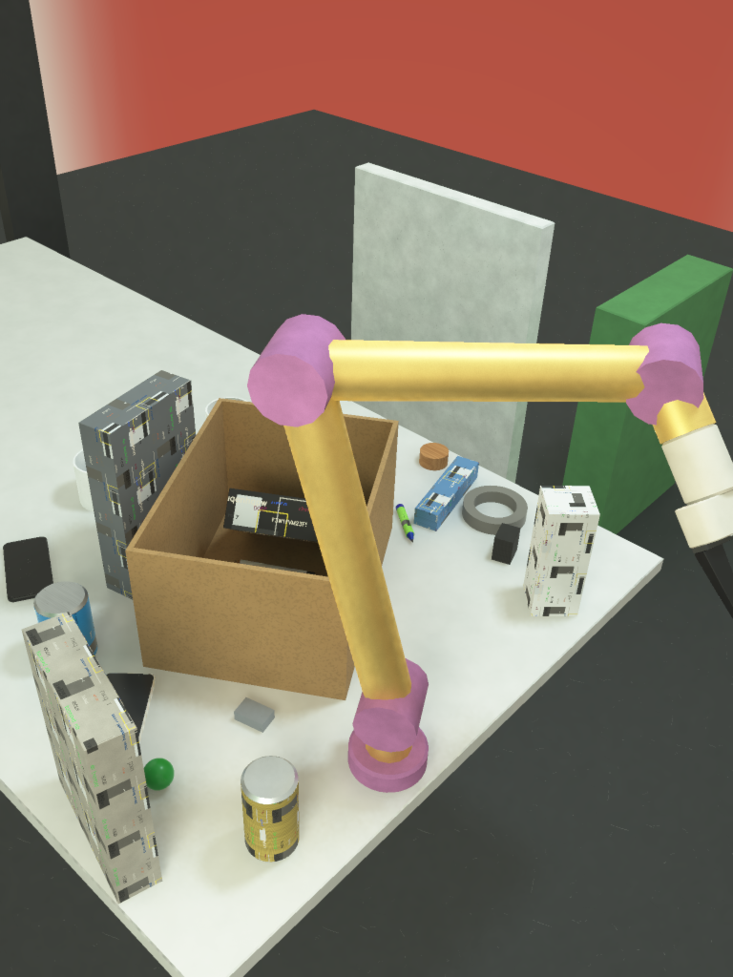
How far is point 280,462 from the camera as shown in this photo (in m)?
1.621

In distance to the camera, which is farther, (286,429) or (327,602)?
(327,602)

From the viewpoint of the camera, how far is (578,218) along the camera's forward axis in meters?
5.448

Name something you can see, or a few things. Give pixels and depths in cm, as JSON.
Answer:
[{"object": "box", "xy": [446, 493], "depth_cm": 169.3}]

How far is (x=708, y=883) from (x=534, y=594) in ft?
3.592

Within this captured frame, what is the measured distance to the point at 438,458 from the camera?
179.7 centimetres

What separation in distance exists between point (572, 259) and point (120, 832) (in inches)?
174.21

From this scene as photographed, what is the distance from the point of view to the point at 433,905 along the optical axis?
81.44 inches

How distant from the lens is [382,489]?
4.732 ft

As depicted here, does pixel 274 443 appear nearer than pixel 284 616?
No

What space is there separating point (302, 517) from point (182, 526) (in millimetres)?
181

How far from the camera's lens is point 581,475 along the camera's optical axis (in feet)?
9.632

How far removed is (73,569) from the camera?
1.555 meters

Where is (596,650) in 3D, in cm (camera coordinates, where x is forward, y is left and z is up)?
(270.2, -64.8, -45.6)

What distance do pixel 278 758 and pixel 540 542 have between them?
0.534 m

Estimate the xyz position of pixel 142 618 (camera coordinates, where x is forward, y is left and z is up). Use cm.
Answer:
(133.0, 31.1, -18.1)

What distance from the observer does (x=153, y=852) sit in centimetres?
108.1

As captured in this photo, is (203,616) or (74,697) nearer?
(74,697)
